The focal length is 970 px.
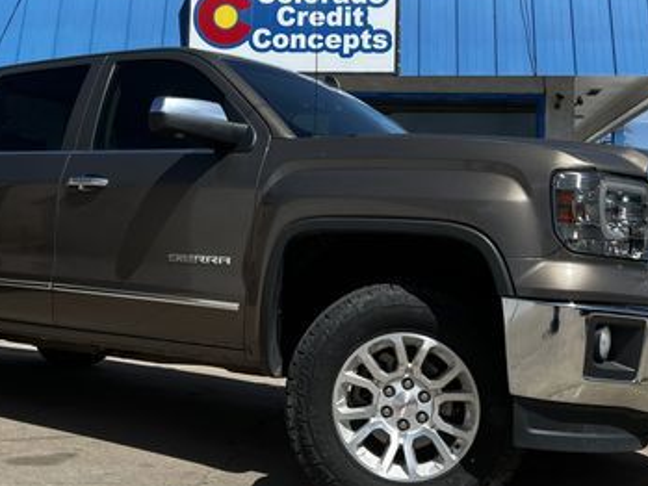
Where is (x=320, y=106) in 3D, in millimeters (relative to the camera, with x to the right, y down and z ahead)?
(-20, -720, 5107)

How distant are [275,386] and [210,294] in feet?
10.8

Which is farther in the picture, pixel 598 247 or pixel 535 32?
pixel 535 32

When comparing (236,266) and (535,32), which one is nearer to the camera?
(236,266)

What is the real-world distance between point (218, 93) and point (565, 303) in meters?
2.09

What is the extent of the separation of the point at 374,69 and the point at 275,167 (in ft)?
34.4

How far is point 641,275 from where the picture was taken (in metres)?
3.84

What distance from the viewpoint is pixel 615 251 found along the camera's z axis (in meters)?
3.84

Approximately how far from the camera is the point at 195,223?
15.2 feet

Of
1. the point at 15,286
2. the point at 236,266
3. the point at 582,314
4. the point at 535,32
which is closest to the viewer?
the point at 582,314

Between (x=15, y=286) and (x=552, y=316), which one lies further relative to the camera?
(x=15, y=286)

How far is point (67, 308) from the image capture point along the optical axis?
5114 millimetres

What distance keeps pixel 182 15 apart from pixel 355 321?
12186mm

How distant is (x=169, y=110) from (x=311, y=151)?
659mm

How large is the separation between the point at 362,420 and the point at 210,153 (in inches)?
58.3

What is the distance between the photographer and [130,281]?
483 cm

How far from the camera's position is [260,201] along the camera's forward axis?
4430 mm

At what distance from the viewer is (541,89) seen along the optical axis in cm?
1610

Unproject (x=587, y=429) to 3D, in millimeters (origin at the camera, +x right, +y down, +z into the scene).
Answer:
(1004, 708, 3812)

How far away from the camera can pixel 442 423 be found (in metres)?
4.00

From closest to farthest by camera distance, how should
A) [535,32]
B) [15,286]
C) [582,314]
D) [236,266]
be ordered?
1. [582,314]
2. [236,266]
3. [15,286]
4. [535,32]

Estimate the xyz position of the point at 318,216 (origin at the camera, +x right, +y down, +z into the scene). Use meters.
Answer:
(-0.02, -0.12, 4.23)

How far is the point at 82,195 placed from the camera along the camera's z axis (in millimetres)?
5064
